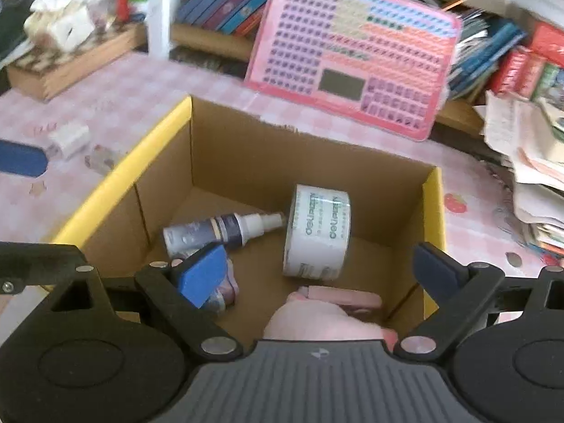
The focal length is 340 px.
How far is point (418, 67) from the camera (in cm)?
51.0
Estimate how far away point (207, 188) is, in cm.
36.2
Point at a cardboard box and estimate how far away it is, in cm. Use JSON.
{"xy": [209, 160], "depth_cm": 33.5}
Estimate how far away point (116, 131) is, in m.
0.413
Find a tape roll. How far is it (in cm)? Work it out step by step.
Location: (318, 231)
Edges: (311, 278), (324, 189)
Apparent size = √((324 - 311)² + (278 - 189)²) = 90 px
Physical size ≈ 7.6 cm
Depth = focal length · physical size / apparent size = 340 · 7.6 / 90 = 28.7 cm
